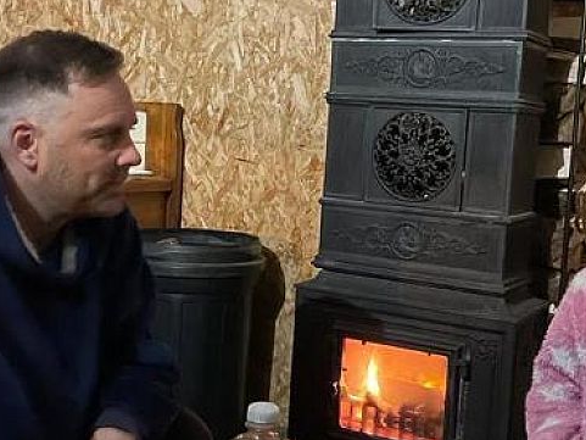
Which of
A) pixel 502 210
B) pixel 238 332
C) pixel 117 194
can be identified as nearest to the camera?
pixel 117 194

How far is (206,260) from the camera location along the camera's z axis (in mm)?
2695

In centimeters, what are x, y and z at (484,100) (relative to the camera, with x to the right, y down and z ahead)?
(46, -29, 234)

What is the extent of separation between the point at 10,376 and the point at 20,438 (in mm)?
92

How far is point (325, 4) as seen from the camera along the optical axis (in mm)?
2983

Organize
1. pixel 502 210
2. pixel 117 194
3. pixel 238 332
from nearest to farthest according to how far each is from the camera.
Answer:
pixel 117 194
pixel 502 210
pixel 238 332

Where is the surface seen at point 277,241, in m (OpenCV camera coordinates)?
(-0.05, 0.07, 3.12)

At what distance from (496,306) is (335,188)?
0.53 meters

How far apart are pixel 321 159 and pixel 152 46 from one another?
29.1 inches

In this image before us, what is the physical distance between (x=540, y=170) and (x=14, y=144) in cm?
152

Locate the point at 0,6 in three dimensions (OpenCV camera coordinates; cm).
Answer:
(-108, -79, 363)

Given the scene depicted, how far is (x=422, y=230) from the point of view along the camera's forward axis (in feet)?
8.04

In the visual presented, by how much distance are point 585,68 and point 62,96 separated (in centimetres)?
151

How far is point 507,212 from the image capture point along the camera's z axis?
7.72ft

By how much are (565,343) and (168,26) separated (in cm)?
192

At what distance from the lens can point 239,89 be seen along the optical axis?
3152 mm

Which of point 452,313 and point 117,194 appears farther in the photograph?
point 452,313

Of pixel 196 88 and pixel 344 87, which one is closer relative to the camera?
pixel 344 87

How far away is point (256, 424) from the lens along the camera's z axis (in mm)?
2128

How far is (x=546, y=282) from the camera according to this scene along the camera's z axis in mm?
2617

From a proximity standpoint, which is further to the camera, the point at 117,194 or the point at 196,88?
the point at 196,88

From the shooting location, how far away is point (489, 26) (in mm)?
2339

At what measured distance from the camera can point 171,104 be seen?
3.25 meters
